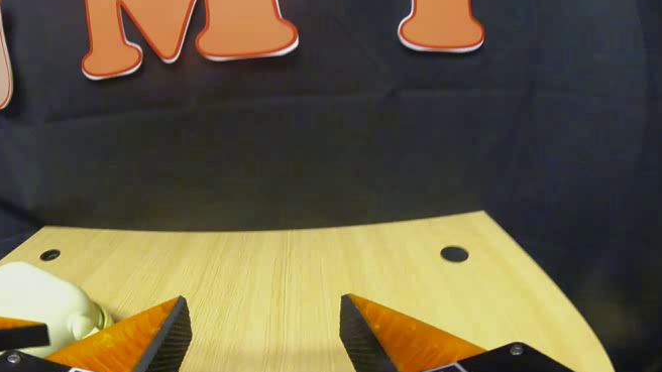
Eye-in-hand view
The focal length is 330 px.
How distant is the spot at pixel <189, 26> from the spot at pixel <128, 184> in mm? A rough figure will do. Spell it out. three hundred fifty-three millimetres
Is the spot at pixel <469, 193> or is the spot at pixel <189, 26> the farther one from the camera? the spot at pixel <469, 193>
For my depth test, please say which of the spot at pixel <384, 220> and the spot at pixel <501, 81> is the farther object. the spot at pixel <384, 220>
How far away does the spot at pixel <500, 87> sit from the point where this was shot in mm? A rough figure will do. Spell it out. five hundred forty-four millimetres
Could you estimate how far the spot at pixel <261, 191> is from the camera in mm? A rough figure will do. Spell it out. five hundred ninety-three millimetres
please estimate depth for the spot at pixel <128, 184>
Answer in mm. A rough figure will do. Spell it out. five hundred forty-six millimetres
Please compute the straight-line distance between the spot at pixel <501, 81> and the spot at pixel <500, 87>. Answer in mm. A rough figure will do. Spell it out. thirteen millimetres
